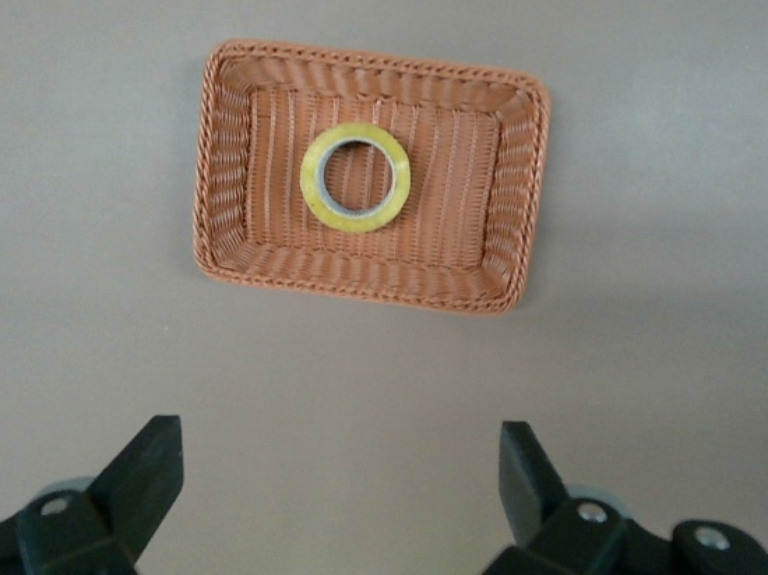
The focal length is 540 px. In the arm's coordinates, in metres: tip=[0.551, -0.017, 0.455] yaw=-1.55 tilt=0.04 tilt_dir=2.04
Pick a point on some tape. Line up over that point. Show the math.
Tape: pixel (348, 219)
Where the gripper would land: (382, 258)
Gap right in the picture ≈ -0.033 m
Gap up in the picture ≈ 0.048 m
Picture right, in the arm's axes = (cos(yaw), sin(yaw)) = (cos(-1.55), sin(-1.55)) = (0.021, -1.000)
Picture up, in the arm's axes = (-sin(yaw), cos(yaw)) = (1.000, 0.021)
Move = gap right × picture right + gap up × picture up = -0.033 × (0.021, -1.000) + 0.048 × (1.000, 0.021) = (0.047, 0.034) m
New position = tip + move = (0.551, -0.017) + (0.047, 0.034) = (0.598, 0.017) m
Length of the move = √(0.047² + 0.034²) = 0.058 m
Lined up already (within 0.02 m)? 0.058 ≥ 0.02, so no
